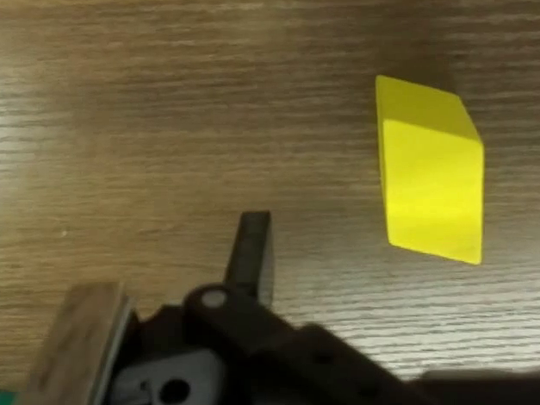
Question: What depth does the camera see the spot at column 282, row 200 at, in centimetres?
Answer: 22.2cm

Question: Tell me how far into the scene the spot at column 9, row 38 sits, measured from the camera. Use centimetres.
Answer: 20.8cm

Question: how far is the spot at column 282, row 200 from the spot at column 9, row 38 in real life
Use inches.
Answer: 4.0in

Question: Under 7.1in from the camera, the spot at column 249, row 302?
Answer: yes

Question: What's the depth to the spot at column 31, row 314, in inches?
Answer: 10.1in

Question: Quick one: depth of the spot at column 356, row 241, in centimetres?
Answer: 22.6cm

